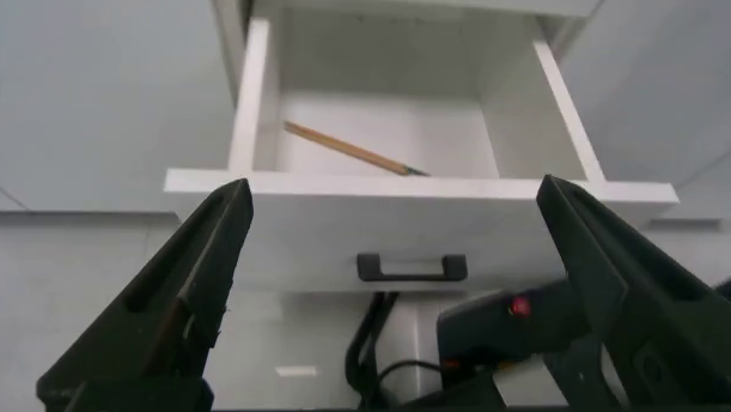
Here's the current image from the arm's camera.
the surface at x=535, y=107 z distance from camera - 443mm.
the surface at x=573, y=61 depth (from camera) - 461mm.
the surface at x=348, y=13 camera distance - 613mm.
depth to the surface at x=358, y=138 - 519mm.
